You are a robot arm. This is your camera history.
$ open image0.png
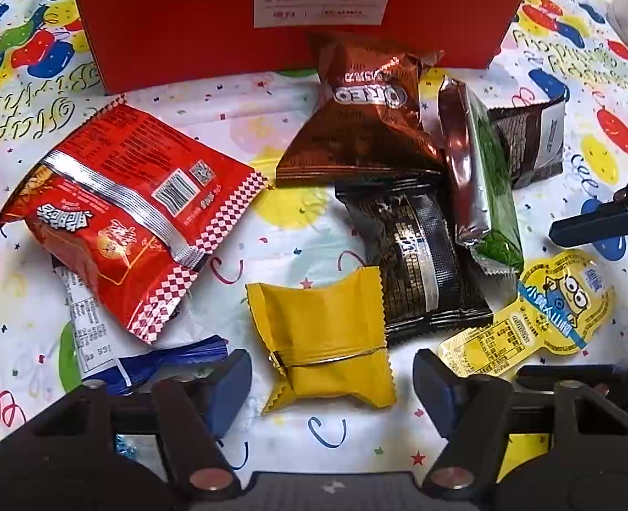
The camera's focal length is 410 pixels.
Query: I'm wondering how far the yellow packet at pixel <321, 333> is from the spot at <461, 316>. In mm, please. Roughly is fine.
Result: Approximately 65 mm
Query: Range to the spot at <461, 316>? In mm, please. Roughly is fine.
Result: Approximately 171 mm
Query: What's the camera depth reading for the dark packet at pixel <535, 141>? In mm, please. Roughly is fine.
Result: Approximately 205 mm
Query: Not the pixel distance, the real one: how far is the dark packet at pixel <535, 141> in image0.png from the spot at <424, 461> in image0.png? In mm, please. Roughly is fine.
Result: Approximately 180 mm
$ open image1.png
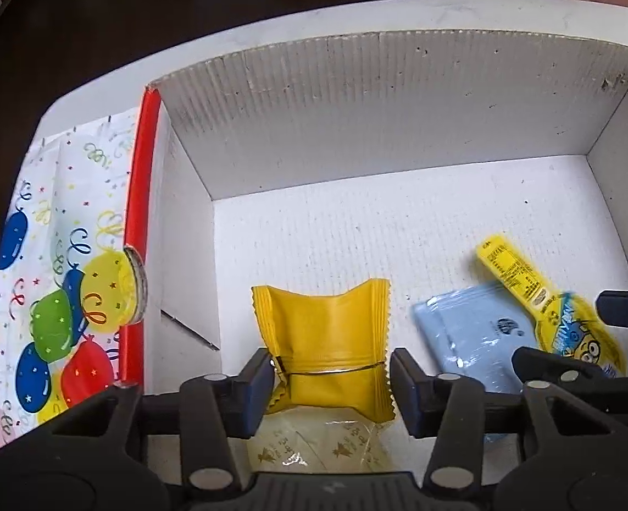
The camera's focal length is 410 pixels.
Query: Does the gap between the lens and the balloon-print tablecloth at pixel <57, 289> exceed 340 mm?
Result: No
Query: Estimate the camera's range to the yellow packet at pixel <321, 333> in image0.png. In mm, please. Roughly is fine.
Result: Approximately 152 mm
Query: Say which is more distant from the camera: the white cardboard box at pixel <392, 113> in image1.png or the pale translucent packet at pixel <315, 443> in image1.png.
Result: The white cardboard box
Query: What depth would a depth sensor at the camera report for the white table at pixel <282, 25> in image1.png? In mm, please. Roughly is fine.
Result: Approximately 343 mm
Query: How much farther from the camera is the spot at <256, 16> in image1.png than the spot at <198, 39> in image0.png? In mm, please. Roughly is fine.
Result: 1284 mm
